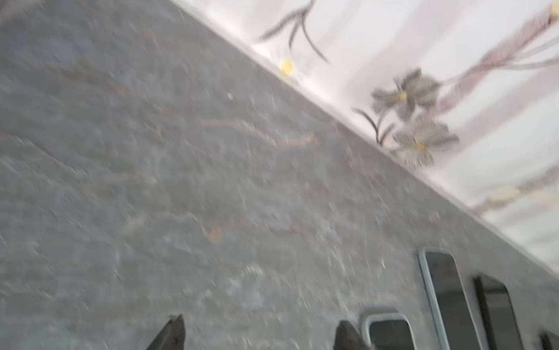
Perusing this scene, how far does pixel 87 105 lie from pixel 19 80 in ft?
0.20

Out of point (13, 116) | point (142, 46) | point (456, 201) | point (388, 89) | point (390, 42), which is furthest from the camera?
point (456, 201)

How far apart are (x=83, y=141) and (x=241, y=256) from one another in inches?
7.51

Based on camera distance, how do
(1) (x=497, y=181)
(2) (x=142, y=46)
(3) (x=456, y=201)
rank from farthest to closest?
(3) (x=456, y=201)
(1) (x=497, y=181)
(2) (x=142, y=46)

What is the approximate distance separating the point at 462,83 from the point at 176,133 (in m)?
0.43

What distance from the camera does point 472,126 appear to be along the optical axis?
1.589ft

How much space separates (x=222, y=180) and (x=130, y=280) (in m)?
0.13

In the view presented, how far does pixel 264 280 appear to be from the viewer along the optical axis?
28.4 centimetres

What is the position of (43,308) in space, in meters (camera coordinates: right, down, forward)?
(-0.177, 0.093, 0.186)

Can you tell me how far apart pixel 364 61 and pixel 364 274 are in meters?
0.30

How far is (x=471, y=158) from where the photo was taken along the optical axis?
1.733ft

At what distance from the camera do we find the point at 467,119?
477mm

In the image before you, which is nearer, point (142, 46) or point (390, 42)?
point (142, 46)

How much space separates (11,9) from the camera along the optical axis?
26.5cm

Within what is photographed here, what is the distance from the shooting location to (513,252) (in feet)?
1.94

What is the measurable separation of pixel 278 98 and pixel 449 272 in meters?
0.36

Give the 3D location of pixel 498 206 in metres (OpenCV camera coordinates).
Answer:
(0.454, 0.063, 0.597)

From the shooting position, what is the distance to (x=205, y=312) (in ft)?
0.79

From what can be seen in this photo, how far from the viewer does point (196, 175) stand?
0.965 feet

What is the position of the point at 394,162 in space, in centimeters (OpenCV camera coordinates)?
(20.8, -2.1, 50.7)

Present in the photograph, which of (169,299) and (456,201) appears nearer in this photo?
(169,299)

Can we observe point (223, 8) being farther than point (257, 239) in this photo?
Yes

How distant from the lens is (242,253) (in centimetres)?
28.4
